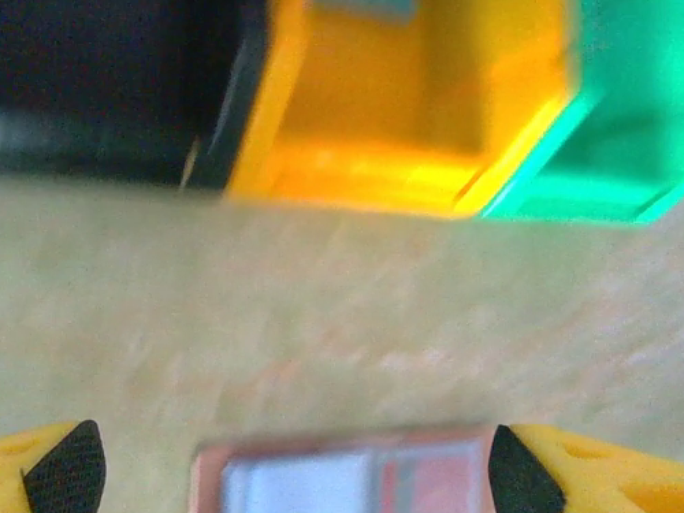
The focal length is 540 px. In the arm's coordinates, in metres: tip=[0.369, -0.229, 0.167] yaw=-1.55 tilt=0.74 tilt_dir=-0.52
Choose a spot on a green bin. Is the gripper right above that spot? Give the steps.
Green bin: pixel (647, 58)
Spot straight below the gripper: (157, 352)
Gap right in the picture ~ 0.247 m
Gap up in the picture ~ 0.155 m
Picture right, in the arm's axes = (cos(yaw), sin(yaw)) = (cos(-1.55), sin(-1.55)) = (0.021, -1.000)
Picture up, in the arm's axes = (-sin(yaw), cos(yaw)) = (1.000, 0.021)
Move = gap right * picture right + gap up * picture up = 0.247 * (0.021, -1.000) + 0.155 * (1.000, 0.021) = (0.160, -0.244) m
Target = tip + move = (0.369, -0.229) + (0.160, -0.244) = (0.529, -0.473) m
Distance to move = sqrt(0.160**2 + (-0.244)**2) = 0.292 m
Lined up (within 0.02 m)? 0.292 >= 0.02, so no
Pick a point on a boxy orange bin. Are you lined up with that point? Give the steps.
Boxy orange bin: pixel (401, 85)
Spot straight below the gripper: (157, 352)
Gap right in the picture ~ 0.110 m
Gap up in the picture ~ 0.127 m
Picture right, in the arm's axes = (cos(yaw), sin(yaw)) = (cos(-1.55), sin(-1.55)) = (0.021, -1.000)
Picture up, in the arm's axes = (-sin(yaw), cos(yaw)) = (1.000, 0.021)
Move = gap right * picture right + gap up * picture up = 0.110 * (0.021, -1.000) + 0.127 * (1.000, 0.021) = (0.129, -0.107) m
Target = tip + move = (0.369, -0.229) + (0.129, -0.107) = (0.498, -0.336) m
Distance to move = sqrt(0.129**2 + (-0.107)**2) = 0.168 m
Lined up (within 0.02 m)? 0.168 >= 0.02, so no
